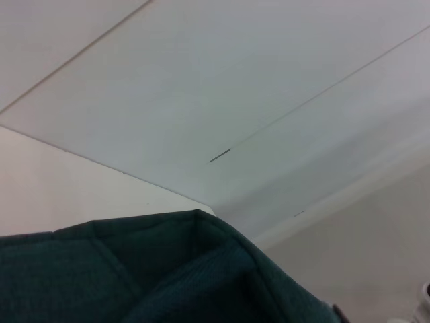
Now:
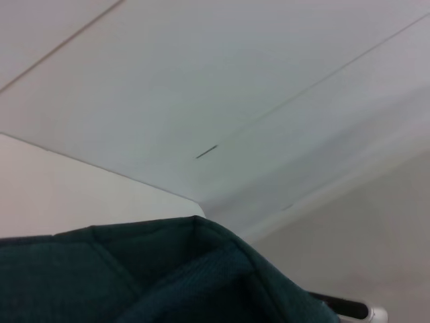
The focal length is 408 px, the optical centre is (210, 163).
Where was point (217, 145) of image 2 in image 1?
[229, 149]
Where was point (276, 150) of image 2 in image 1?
[287, 155]
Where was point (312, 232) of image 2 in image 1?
[325, 239]
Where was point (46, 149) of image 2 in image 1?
[65, 151]
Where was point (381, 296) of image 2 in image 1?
[394, 304]
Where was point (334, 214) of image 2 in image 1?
[346, 221]
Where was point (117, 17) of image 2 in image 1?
[134, 25]
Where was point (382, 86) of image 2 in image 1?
[393, 92]
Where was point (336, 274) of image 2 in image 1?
[349, 282]
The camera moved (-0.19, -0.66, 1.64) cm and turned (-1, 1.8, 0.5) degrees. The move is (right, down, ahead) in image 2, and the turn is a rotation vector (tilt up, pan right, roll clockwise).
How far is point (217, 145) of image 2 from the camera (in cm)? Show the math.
In image 1: (229, 149)
Lens distortion: small
Without the rotation = (229, 149) rotated by (1, -1.8, -0.5) degrees = (216, 142)
Shift in y = 142 - 145 = -3 px, too small to triangulate
Depth ≈ 70.9 cm
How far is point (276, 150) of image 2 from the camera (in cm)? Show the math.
In image 1: (287, 155)
Lens distortion: small
Without the rotation = (287, 155) rotated by (1, -1.8, -0.5) degrees = (274, 147)
Shift in y = 147 - 150 = -3 px, too small to triangulate
Depth ≈ 83.9 cm
